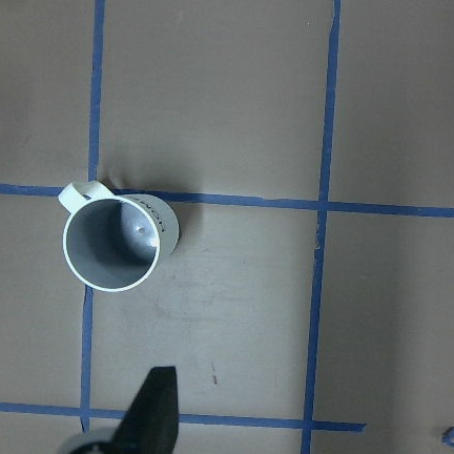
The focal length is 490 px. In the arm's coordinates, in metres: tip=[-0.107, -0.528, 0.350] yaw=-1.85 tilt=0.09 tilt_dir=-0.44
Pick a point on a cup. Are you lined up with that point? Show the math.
Cup: pixel (117, 238)
Going straight down, the gripper lands at: (294, 250)
Offset right in the image ~ -0.189 m
Offset up in the image ~ 0.017 m
Image right, in the arm's axes = (cos(yaw), sin(yaw)) = (cos(-1.85), sin(-1.85)) = (-0.276, -0.961)
Image up, in the arm's axes = (-sin(yaw), cos(yaw)) = (0.961, -0.276)
Move = offset right * image right + offset up * image up = -0.189 * (-0.276, -0.961) + 0.017 * (0.961, -0.276) = (0.069, 0.177) m
Goal = tip + move = (-0.107, -0.528) + (0.069, 0.177) = (-0.038, -0.351) m
Length of the move = sqrt(0.069**2 + 0.177**2) = 0.190 m
Lined up (within 0.02 m)? 0.190 >= 0.02, so no
